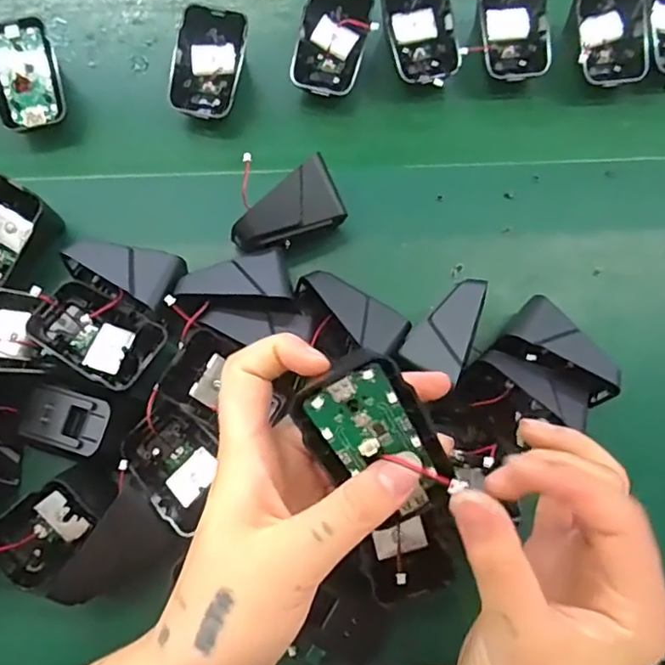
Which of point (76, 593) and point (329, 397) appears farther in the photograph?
point (76, 593)

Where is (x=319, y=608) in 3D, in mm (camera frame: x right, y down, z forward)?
(-7, 141, 303)

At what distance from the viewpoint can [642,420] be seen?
0.358 metres

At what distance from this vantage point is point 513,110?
1.319ft

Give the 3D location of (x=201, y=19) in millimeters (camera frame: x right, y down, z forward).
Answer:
(-85, -204, 380)

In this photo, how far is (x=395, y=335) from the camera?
328mm

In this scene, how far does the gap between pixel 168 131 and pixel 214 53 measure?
61 mm

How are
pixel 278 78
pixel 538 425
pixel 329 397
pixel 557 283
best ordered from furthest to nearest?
pixel 278 78
pixel 557 283
pixel 538 425
pixel 329 397

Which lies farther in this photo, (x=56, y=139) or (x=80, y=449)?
(x=56, y=139)

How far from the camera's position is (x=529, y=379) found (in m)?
0.319

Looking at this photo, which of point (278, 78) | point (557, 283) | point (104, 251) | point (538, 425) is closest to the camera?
point (538, 425)

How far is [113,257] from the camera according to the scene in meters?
0.327

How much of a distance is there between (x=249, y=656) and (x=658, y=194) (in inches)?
14.34

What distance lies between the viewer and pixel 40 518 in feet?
1.057

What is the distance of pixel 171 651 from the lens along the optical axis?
20.8 cm

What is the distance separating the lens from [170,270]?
1.104ft

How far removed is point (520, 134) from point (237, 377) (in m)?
0.279

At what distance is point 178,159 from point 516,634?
0.342 m

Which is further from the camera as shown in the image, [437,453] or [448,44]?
[448,44]

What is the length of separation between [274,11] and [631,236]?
29.5 centimetres

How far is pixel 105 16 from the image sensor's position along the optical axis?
42.3 cm

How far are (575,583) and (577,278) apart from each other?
0.655 feet

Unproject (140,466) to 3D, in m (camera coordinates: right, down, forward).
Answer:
(-0.104, 0.073, 0.318)
